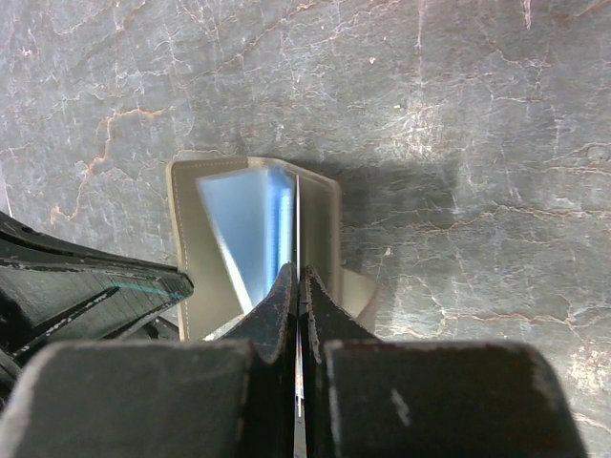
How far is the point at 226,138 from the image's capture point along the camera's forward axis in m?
0.248

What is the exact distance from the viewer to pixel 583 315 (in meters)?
0.155

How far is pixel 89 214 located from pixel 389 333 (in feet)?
1.070

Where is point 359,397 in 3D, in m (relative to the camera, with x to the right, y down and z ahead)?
(0.005, 0.014, 0.031)

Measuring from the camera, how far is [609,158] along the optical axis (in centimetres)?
13.9

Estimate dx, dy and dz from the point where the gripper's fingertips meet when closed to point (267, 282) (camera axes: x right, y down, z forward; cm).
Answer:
(-1.7, 1.0, 4.8)

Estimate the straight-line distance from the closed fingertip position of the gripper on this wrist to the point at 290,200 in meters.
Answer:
0.038

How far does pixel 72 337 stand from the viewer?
0.180m

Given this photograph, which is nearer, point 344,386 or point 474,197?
point 344,386

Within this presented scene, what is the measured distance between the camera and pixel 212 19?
23.3 cm

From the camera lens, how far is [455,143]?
16.9cm

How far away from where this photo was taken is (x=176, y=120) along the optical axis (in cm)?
27.2

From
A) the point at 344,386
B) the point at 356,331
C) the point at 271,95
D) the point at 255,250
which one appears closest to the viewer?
the point at 344,386

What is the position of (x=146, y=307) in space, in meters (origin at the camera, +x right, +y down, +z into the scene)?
(-0.081, 0.040, 0.191)

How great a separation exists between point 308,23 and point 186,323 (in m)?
0.176

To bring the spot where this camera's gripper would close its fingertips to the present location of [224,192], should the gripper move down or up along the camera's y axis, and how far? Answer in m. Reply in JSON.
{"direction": "up", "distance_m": 0.037}

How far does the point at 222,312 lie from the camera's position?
214 millimetres

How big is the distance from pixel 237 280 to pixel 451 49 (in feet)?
0.498

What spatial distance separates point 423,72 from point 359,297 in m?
0.120

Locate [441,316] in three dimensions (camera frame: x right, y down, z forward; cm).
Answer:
(7.0, 4.4, 19.1)

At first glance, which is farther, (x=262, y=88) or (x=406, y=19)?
(x=262, y=88)

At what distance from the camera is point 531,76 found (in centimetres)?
14.7

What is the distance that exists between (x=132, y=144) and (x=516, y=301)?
0.976ft

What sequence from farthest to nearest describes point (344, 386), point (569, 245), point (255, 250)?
point (255, 250)
point (569, 245)
point (344, 386)

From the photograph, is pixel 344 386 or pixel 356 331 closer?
pixel 344 386

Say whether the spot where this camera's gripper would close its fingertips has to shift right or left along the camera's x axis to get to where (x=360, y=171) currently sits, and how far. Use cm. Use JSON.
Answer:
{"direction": "right", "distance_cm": 3.2}

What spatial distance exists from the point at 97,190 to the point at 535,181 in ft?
1.181
